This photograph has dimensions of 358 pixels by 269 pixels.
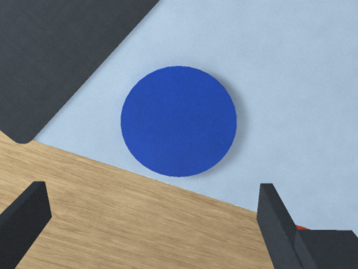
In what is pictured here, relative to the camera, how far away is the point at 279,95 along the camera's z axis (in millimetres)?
211

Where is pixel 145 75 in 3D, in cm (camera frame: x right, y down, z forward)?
(-2.5, -4.3, 20.7)

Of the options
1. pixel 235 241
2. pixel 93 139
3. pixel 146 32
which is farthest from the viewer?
pixel 235 241

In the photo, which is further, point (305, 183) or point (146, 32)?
point (305, 183)

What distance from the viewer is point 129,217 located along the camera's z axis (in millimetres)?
1079

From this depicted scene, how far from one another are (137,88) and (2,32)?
101mm

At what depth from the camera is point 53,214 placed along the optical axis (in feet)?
3.537

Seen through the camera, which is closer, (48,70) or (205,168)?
(48,70)

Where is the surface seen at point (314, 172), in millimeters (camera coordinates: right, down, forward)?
(113, 32, 234)

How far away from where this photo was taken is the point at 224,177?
0.236m

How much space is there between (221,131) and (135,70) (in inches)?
3.12

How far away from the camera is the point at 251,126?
220 mm

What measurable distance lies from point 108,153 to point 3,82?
9.3 centimetres

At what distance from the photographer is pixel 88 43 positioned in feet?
0.652

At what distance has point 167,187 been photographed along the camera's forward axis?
102.9 cm

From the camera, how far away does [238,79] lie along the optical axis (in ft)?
0.680

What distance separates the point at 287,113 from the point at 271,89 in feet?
0.077
